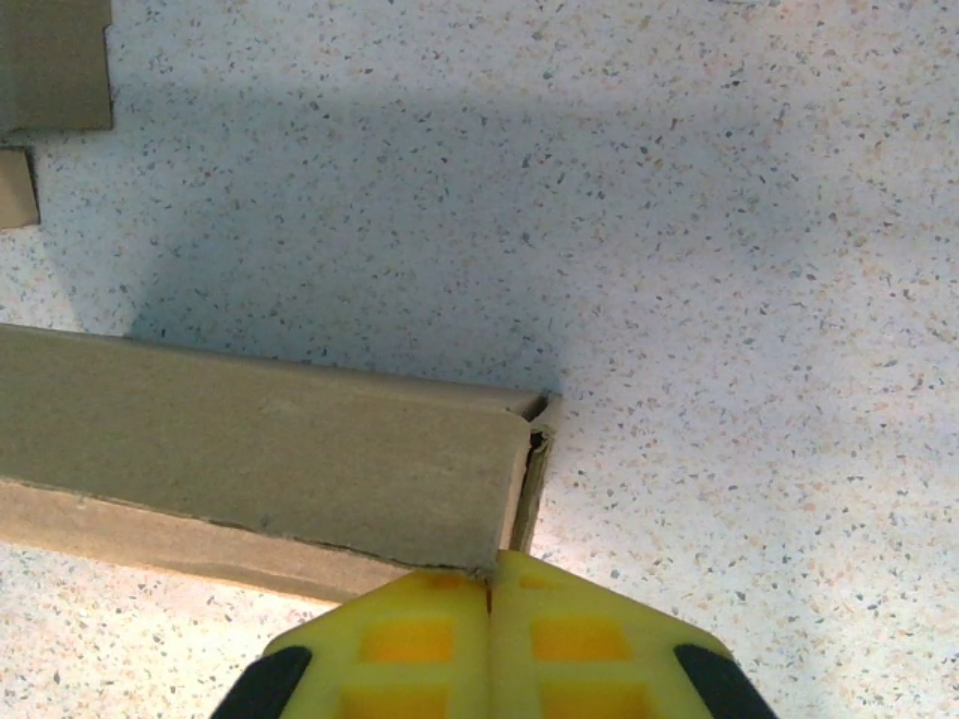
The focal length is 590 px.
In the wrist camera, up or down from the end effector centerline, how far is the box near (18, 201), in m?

0.020 metres up.

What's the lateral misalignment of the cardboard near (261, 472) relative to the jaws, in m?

0.042 metres to the left.

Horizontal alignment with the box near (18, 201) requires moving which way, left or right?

Left.

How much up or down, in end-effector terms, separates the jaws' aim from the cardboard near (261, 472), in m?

0.006 metres up.

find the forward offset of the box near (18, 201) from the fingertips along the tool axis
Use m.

About 0.214 metres.

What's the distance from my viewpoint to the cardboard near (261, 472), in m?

About 0.108 metres.

